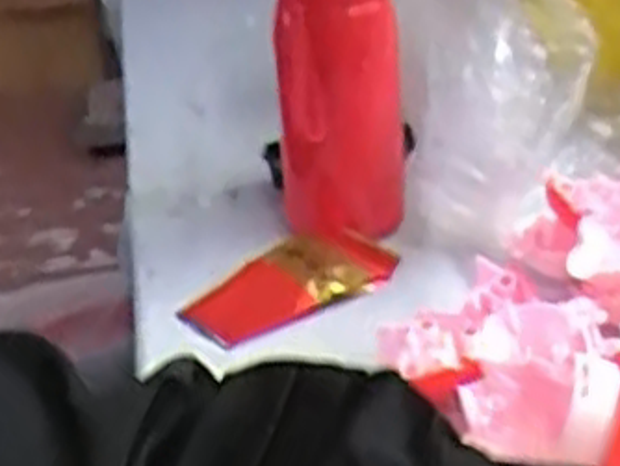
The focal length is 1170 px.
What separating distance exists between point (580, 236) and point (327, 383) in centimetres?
33.3

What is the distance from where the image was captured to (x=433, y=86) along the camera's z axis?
0.654m

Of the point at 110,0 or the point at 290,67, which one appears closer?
the point at 290,67

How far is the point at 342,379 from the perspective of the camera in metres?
0.295

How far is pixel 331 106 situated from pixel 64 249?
229.3 cm

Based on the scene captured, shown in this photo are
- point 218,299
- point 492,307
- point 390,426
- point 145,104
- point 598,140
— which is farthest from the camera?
point 145,104

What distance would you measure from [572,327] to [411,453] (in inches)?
10.24

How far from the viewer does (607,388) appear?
17.59 inches

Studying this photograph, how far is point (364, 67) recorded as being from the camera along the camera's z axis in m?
0.692

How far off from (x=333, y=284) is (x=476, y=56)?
145mm

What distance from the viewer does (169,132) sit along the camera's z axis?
3.016 feet

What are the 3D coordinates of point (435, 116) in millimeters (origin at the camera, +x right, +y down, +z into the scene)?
(70, -65, 657)

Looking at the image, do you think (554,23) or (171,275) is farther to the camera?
(554,23)

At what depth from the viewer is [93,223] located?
294.1cm

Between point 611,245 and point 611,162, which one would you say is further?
point 611,162

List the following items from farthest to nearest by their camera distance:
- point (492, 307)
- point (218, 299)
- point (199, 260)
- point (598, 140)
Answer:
point (598, 140) → point (199, 260) → point (218, 299) → point (492, 307)

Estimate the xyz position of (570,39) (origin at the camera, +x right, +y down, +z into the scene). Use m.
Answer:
(0.163, -0.120, 0.735)

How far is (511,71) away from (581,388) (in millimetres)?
250

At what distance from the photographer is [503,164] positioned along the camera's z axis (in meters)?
0.670

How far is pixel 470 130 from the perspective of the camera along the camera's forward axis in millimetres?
645

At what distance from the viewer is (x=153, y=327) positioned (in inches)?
25.52

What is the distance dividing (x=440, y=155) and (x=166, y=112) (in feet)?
1.214

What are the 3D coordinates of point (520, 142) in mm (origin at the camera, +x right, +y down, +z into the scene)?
(119, -51, 663)
